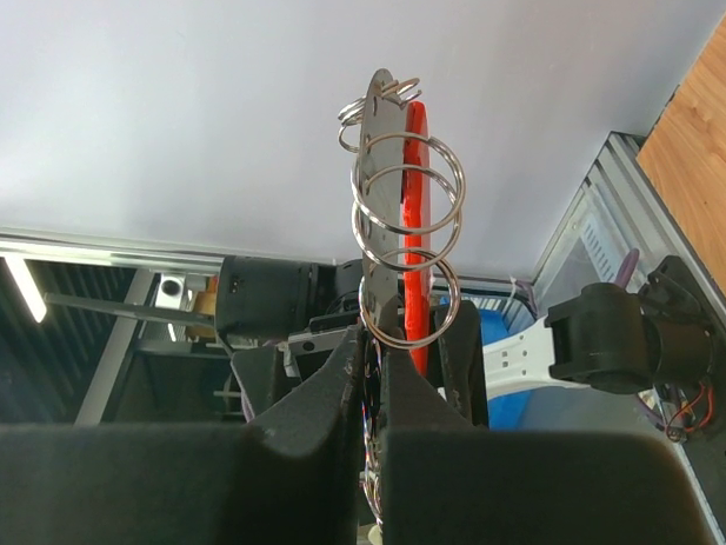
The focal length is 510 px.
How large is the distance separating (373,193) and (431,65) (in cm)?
50.0

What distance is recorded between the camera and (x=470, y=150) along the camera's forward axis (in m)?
0.659

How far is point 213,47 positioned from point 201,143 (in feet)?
0.430

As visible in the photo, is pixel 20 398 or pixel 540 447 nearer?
pixel 540 447

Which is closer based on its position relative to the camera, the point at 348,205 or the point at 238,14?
the point at 238,14

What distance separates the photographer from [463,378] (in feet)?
0.686

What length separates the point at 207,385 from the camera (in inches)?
178.16

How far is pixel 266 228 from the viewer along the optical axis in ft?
2.524

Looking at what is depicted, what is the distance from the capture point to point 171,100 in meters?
0.618

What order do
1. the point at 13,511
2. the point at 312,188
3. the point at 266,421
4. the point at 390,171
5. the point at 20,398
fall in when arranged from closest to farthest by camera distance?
1. the point at 13,511
2. the point at 266,421
3. the point at 390,171
4. the point at 312,188
5. the point at 20,398

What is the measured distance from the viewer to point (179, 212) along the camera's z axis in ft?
2.461

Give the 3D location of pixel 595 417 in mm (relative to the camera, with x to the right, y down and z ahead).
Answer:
(293, 182, 615)

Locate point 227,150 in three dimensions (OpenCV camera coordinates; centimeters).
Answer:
(-17.4, -15.9, 66.8)

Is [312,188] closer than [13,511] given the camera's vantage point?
No

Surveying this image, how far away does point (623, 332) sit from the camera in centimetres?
39.6

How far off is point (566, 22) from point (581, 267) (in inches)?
12.45

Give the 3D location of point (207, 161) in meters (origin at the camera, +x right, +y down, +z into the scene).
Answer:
(-0.204, -0.146, 0.682)

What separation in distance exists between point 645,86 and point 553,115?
11.0 cm

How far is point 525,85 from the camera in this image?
590 millimetres

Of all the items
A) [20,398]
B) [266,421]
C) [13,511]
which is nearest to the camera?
[13,511]

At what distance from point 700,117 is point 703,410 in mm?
286

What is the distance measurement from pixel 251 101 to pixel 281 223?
0.643 feet

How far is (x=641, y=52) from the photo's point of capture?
21.76 inches
